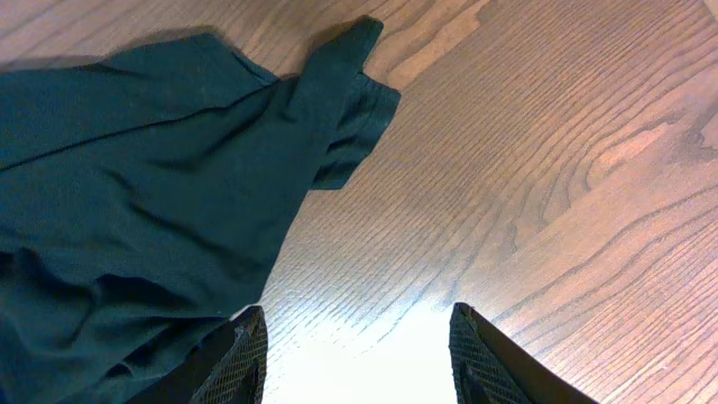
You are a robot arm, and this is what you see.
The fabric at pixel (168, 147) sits two hundred eighty millimetres from the gripper's fingertips.
